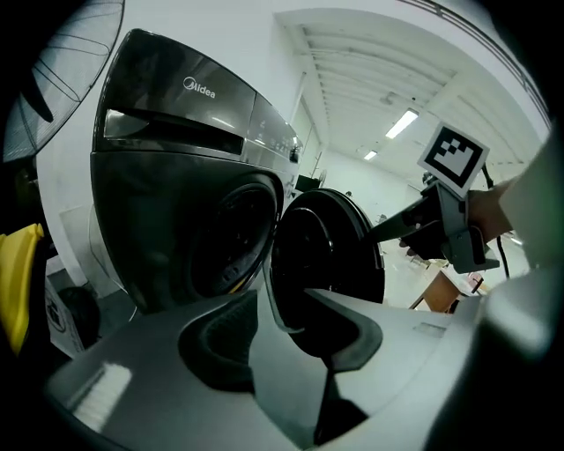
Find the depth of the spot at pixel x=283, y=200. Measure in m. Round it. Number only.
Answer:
0.49
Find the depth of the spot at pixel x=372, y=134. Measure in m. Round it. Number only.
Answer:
2.69
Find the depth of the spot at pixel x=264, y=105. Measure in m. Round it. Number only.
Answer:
0.20
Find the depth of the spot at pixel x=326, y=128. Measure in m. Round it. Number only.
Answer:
3.39
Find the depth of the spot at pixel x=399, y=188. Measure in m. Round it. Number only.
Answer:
4.30
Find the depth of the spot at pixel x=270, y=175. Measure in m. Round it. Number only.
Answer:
0.33
